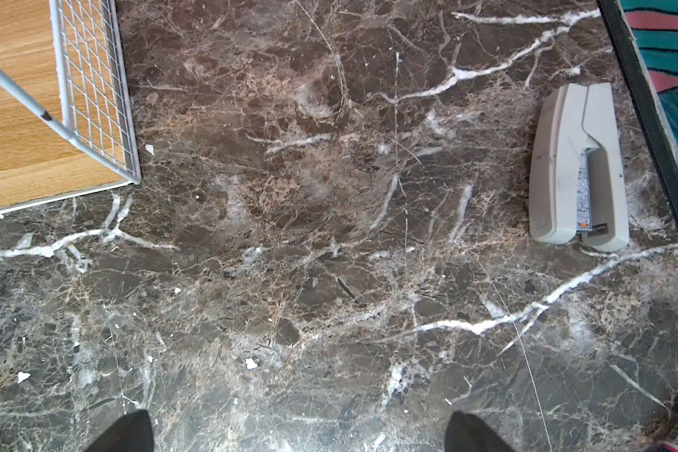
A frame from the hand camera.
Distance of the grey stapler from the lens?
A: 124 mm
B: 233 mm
B

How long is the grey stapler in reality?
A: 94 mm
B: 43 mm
A

